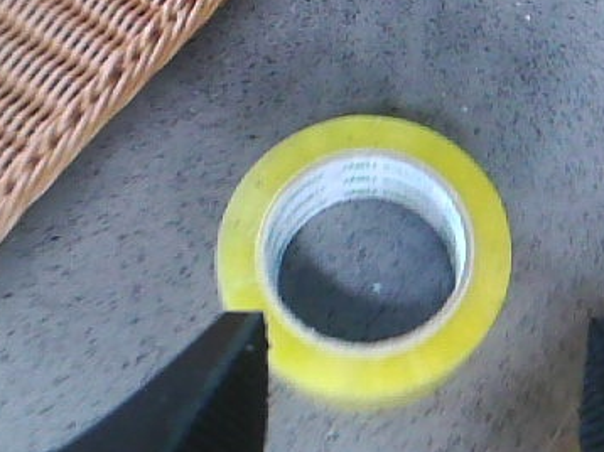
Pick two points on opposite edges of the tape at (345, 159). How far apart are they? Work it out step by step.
Physical span: about 11.2 cm
Edge pixels: (281, 141), (452, 369)
Span in pixels = sqrt((452 - 281)^2 + (369 - 141)^2) = 285 px
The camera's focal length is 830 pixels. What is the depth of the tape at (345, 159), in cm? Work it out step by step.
Distance = focal length * physical span / span in pixels = 830 * 11.2 / 285 = 32.6 cm
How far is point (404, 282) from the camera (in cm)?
36.3
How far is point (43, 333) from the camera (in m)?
0.34
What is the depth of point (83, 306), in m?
0.35
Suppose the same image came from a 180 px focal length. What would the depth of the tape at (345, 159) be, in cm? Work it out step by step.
Distance = focal length * physical span / span in pixels = 180 * 11.2 / 285 = 7.1 cm
